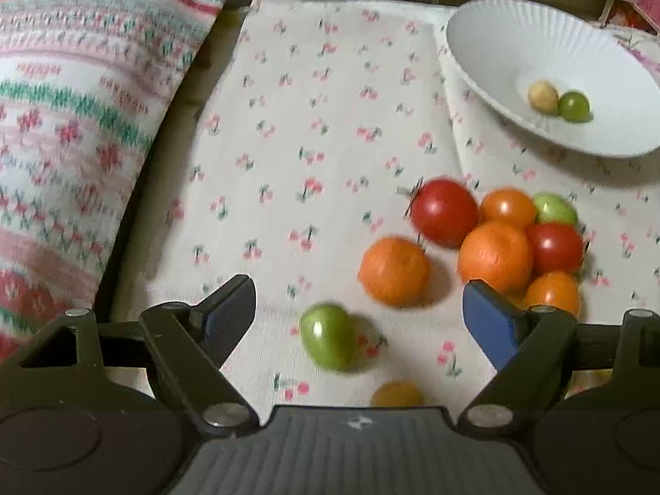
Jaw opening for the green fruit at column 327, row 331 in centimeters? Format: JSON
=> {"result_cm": 2.5}
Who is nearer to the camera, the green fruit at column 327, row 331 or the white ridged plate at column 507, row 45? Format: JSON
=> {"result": "green fruit"}
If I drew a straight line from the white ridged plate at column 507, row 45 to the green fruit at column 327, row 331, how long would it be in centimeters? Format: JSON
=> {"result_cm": 31.3}
